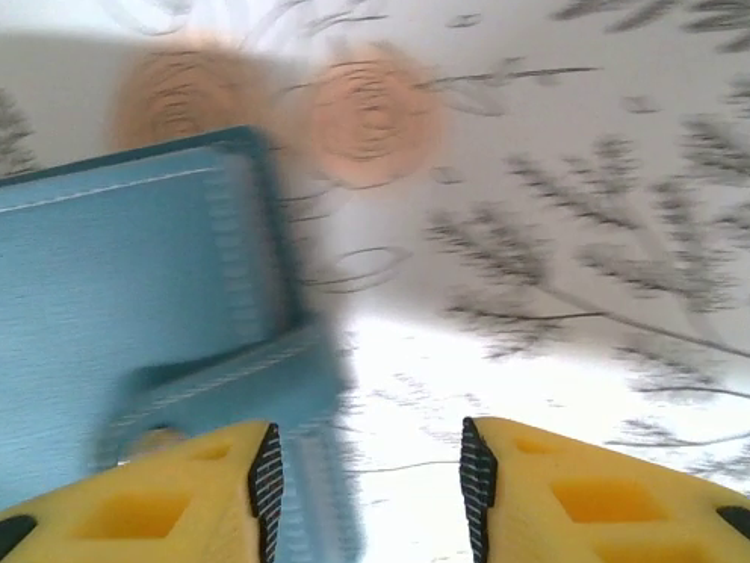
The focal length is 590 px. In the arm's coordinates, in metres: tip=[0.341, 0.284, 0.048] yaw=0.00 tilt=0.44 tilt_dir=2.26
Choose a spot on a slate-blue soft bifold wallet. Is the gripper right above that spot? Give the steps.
Slate-blue soft bifold wallet: pixel (79, 307)
Where the gripper would land: (415, 371)
Error right in the picture ≈ -0.053 m
Error up in the picture ≈ 0.019 m
Picture right, in the arm's axes = (cos(yaw), sin(yaw)) = (cos(0.00), sin(0.00)) = (1.000, 0.000)
Picture up, in the arm's axes = (-sin(yaw), cos(yaw)) = (0.000, 1.000)
Move = error right × picture right + error up × picture up = -0.053 × (1.000, 0.000) + 0.019 × (0.000, 1.000) = (-0.053, 0.019) m
New position = tip + move = (0.341, 0.284) + (-0.053, 0.019) = (0.288, 0.303) m
Length of the move = √((-0.053)² + 0.019²) = 0.056 m
Lined up (within 0.02 m)? 0.056 ≥ 0.02, so no
